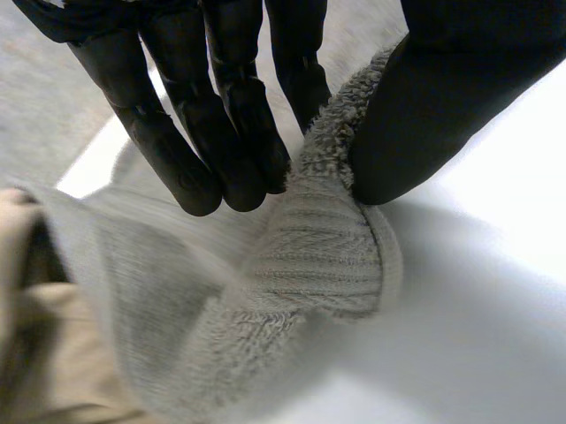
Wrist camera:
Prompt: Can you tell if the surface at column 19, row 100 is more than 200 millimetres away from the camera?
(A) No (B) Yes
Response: (B)

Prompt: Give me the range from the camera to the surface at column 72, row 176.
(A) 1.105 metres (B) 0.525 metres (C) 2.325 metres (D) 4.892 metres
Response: (B)

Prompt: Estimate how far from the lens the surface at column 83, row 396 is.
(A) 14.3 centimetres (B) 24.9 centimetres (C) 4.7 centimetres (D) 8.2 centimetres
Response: (A)

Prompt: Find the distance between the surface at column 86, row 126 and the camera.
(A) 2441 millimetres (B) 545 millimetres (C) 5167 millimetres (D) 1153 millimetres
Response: (B)

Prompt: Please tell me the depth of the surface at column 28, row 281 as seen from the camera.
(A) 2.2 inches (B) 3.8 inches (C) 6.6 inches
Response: (C)

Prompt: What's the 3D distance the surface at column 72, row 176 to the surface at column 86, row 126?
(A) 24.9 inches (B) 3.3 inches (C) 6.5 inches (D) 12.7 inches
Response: (B)

